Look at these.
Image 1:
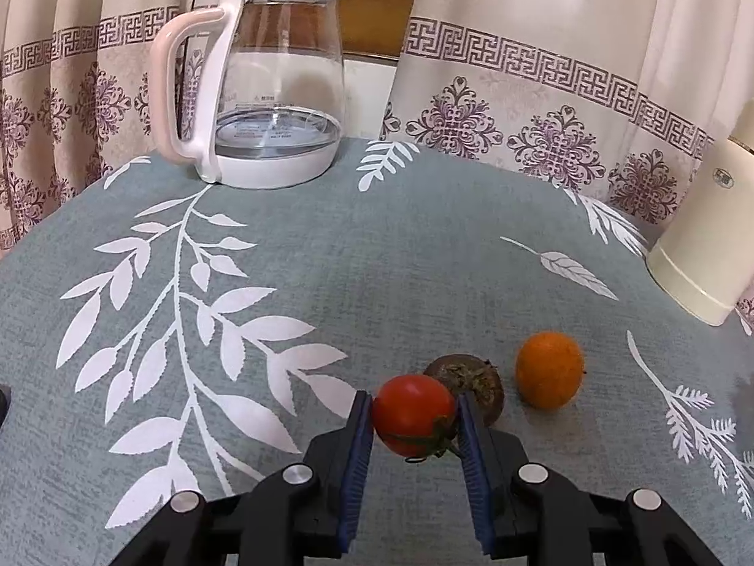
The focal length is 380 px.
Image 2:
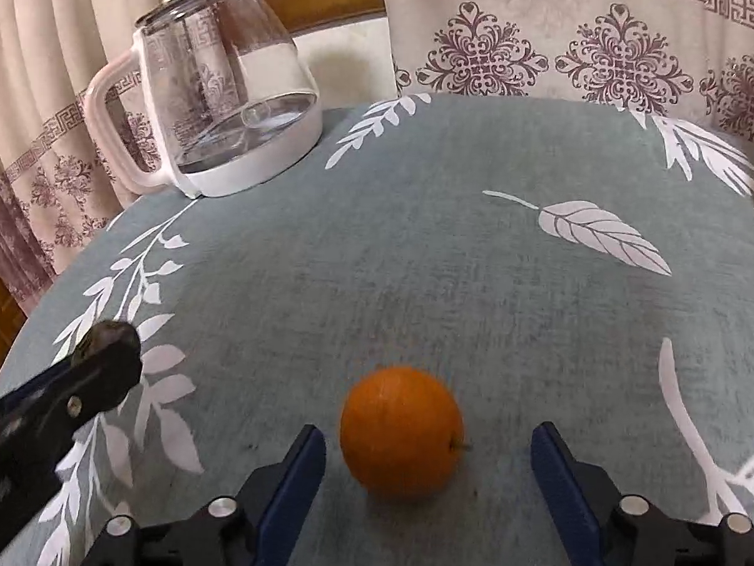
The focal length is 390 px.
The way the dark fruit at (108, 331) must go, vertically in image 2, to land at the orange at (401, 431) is down.
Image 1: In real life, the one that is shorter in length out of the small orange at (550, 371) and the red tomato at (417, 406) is the red tomato.
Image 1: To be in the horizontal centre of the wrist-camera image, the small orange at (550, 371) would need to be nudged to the left.
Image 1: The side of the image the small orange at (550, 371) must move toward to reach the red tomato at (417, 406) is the left.
